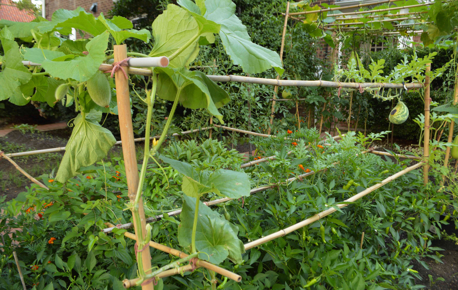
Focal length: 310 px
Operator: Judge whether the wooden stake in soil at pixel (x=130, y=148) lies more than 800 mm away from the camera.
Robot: yep
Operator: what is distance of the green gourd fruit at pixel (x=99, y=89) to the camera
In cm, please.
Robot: Maybe 133.3 cm.
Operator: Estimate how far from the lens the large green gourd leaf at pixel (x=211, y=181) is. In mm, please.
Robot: Looks like 1255 mm.
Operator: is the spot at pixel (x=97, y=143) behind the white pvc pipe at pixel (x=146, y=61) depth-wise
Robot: yep
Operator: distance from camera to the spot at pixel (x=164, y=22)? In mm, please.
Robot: Somewhere near 1263 mm.
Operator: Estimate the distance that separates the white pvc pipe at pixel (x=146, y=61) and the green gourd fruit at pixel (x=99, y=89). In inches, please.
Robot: Around 13.0 in.
